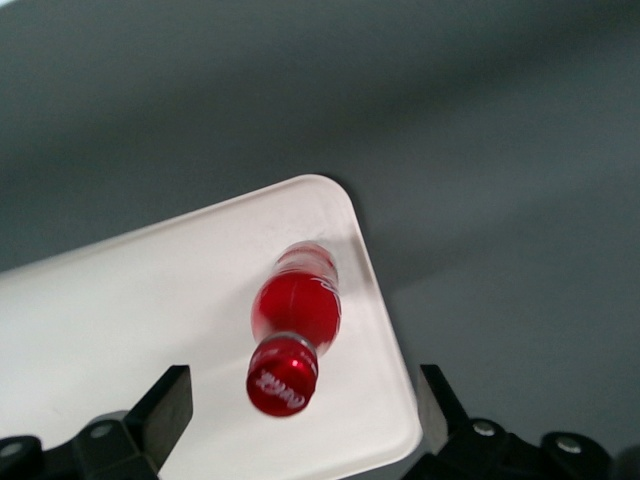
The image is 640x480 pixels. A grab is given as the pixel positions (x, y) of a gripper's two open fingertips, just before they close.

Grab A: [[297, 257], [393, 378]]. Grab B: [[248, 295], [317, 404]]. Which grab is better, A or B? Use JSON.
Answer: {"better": "B", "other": "misses"}

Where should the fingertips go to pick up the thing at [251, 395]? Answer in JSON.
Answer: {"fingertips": [[232, 344], [341, 359]]}

